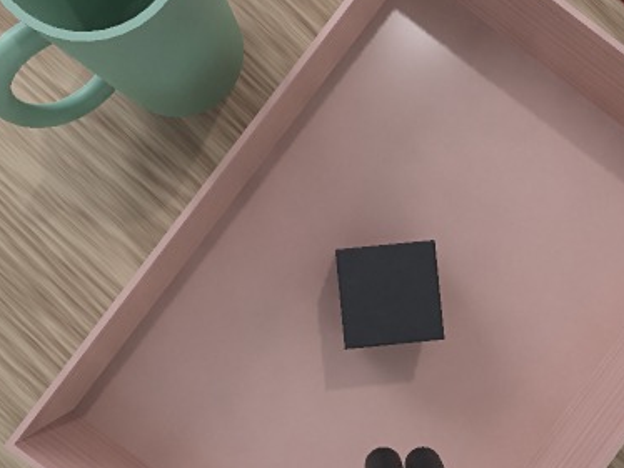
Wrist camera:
Looking through the camera, the surface at <60, 145> is about 25.2 cm away.
Measured from the camera, the tray at pixel <536, 268> is 23.2 cm away.
The z-distance from the camera to the cube at pixel <389, 293> is 19.6 cm.
The depth of the surface at <591, 114> minus the depth of the surface at <164, 69> comes out to 4.1 cm.
The surface at <518, 99> is at a depth of 23.6 cm.
